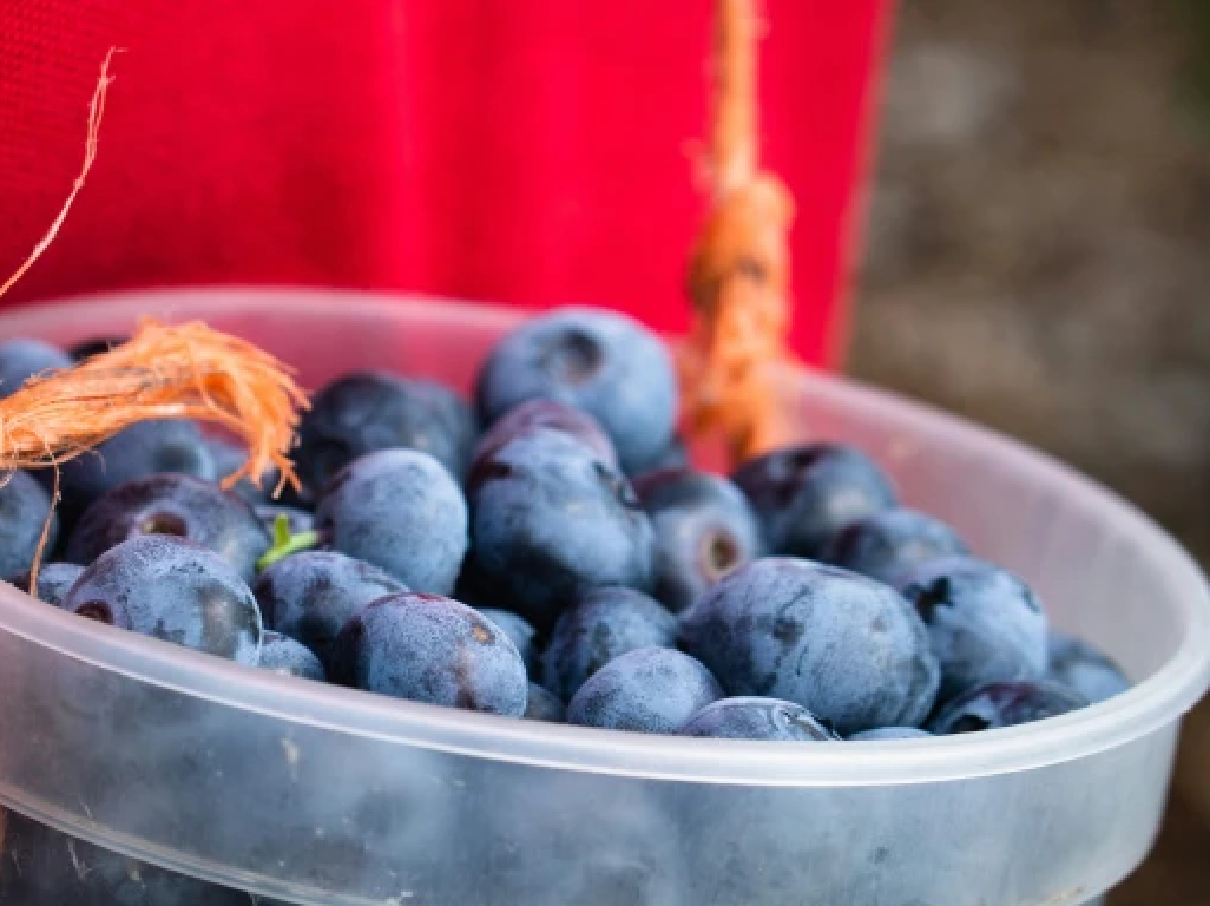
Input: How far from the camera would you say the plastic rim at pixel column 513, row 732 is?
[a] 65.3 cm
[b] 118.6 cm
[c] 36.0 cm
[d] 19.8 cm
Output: [d] 19.8 cm
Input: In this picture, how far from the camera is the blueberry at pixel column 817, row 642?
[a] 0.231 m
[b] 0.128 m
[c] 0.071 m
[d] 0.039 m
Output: [a] 0.231 m
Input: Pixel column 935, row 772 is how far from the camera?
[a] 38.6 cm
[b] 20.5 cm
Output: [b] 20.5 cm
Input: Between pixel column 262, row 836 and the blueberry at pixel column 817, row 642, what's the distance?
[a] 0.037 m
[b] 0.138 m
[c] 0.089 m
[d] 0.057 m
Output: [d] 0.057 m
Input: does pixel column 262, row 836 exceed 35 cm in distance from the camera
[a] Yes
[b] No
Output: [b] No
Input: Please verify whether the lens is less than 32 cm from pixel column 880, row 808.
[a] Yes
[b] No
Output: [a] Yes
